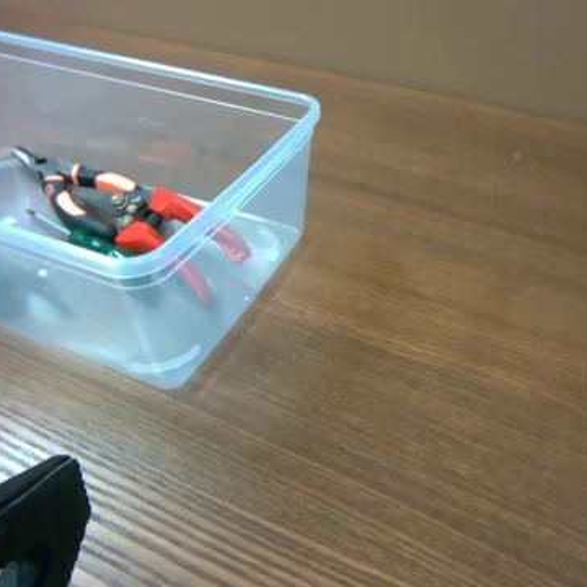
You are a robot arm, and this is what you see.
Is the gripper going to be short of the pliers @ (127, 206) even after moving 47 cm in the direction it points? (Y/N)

N

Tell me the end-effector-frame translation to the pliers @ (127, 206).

15 cm to the left, 3 cm down, 29 cm forward

